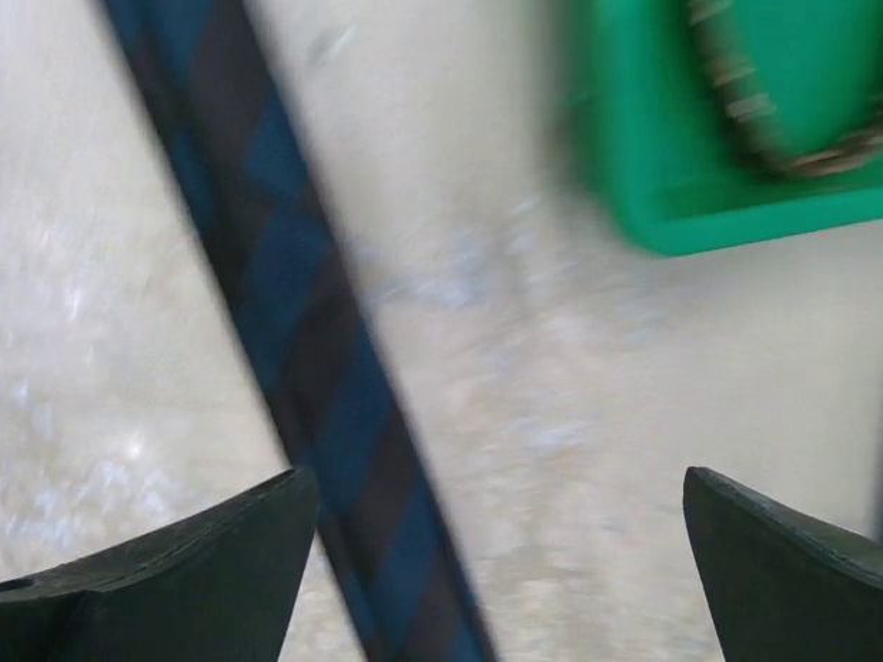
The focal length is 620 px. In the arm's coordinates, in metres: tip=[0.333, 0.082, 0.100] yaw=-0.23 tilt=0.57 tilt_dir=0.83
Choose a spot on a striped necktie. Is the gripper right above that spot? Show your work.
Striped necktie: at (180, 23)
Going straight down, the gripper lands at: (420, 362)
Gap right in the image ≈ -0.070 m
Gap up in the image ≈ 0.115 m
Image right, in the arm's axes = (cos(yaw), sin(yaw)) = (cos(-0.23), sin(-0.23)) = (0.974, -0.228)
Image up, in the arm's axes = (-sin(yaw), cos(yaw)) = (0.228, 0.974)
Move = gap right × image right + gap up × image up = -0.070 × (0.974, -0.228) + 0.115 × (0.228, 0.974) = (-0.042, 0.128) m
Goal = tip + move = (0.333, 0.082) + (-0.042, 0.128) = (0.291, 0.210) m
Length of the move = √((-0.042)² + 0.128²) = 0.135 m
Lined up (within 0.02 m)? 0.135 ≥ 0.02, so no
